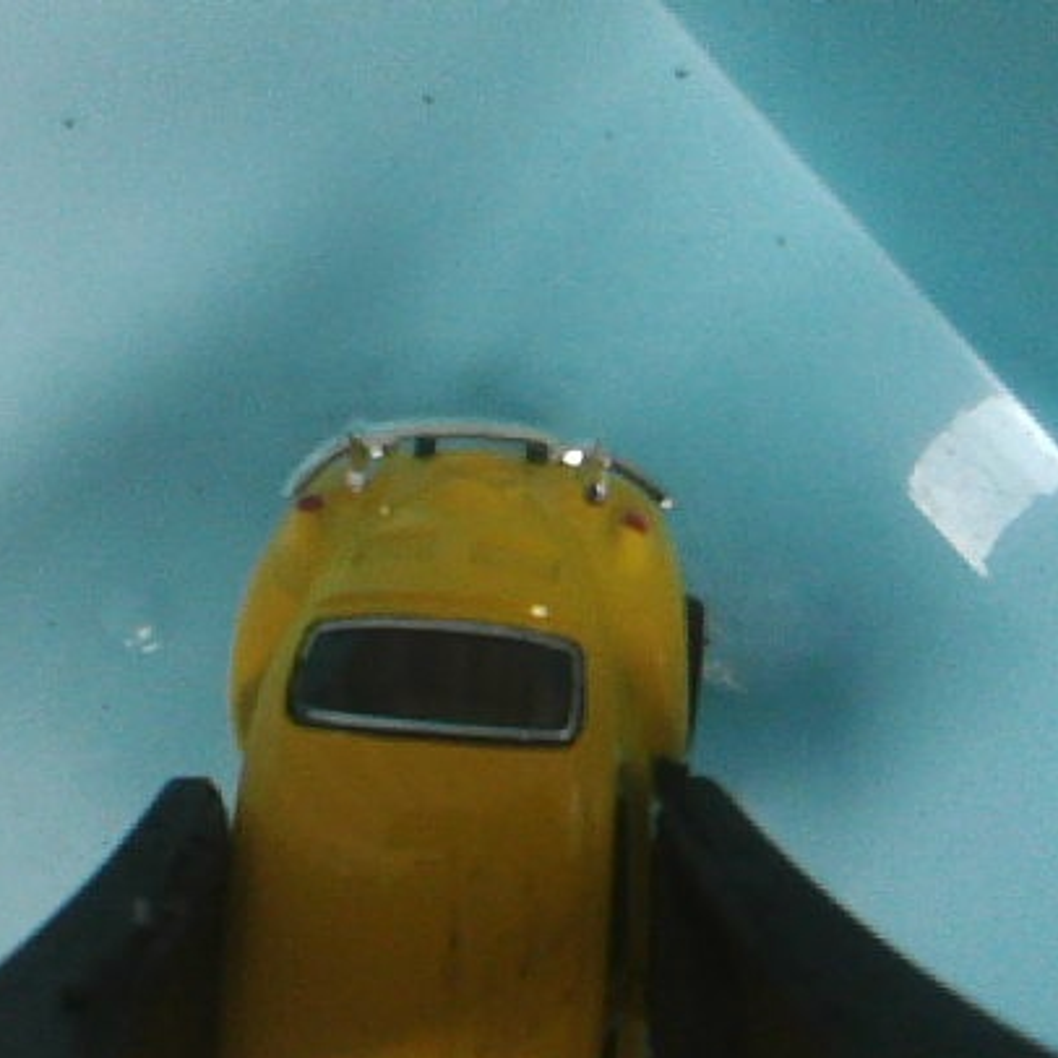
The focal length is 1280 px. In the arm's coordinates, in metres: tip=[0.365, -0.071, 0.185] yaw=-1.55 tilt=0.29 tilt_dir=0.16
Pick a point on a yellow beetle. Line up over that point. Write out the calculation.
Yellow beetle: pixel (467, 650)
Spot straight below the gripper: (432, 938)
Error right in the picture ≈ 0.003 m
Error up in the picture ≈ 0.027 m
Picture right, in the arm's axes = (cos(yaw), sin(yaw)) = (cos(-1.55), sin(-1.55)) = (0.021, -1.000)
Picture up, in the arm's axes = (-sin(yaw), cos(yaw)) = (1.000, 0.021)
Move = error right × picture right + error up × picture up = 0.003 × (0.021, -1.000) + 0.027 × (1.000, 0.021) = (0.027, -0.002) m
Goal = tip + move = (0.365, -0.071) + (0.027, -0.002) = (0.392, -0.073) m
Length of the move = √(0.027² + (-0.002)²) = 0.027 m
Lined up before moving (within 0.02 m)? 0.027 ≥ 0.02, so no
